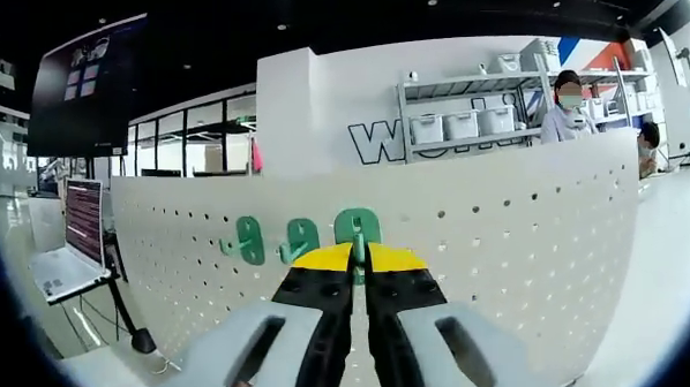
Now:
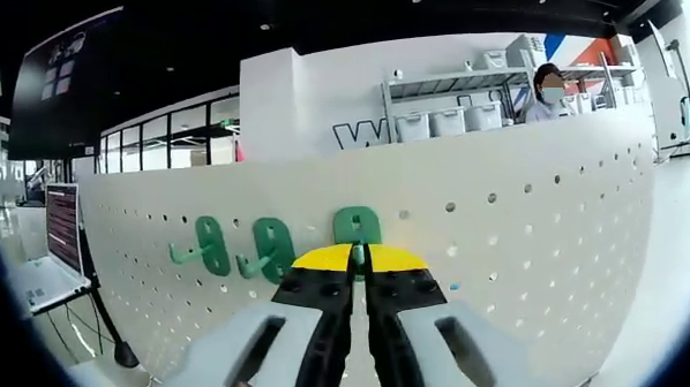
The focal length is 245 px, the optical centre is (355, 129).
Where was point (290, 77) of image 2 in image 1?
[306, 77]
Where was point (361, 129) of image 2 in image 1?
[376, 129]
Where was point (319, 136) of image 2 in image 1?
[334, 136]
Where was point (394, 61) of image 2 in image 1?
[409, 62]
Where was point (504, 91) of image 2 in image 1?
[518, 95]
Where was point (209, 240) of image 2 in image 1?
[246, 235]
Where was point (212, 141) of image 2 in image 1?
[228, 136]
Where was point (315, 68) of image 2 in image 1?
[332, 68]
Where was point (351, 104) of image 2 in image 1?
[366, 104]
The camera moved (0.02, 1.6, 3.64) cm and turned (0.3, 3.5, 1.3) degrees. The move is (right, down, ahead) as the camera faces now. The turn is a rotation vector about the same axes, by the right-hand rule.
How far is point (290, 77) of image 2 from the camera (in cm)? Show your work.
In image 1: (306, 77)
Lens distortion: small
Corrected for the turn = (306, 77) rotated by (-0.3, -3.5, -1.3) degrees = (289, 79)
Shift in y = 79 − 77 = 2 px, too small to triangulate
Estimated depth ≈ 264.0 cm
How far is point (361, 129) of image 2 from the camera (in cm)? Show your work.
In image 1: (376, 129)
Lens distortion: small
Corrected for the turn = (376, 129) rotated by (-0.3, -3.5, -1.3) degrees = (361, 130)
Shift in y = 130 − 129 = 1 px, too small to triangulate
Estimated depth ≈ 266.9 cm
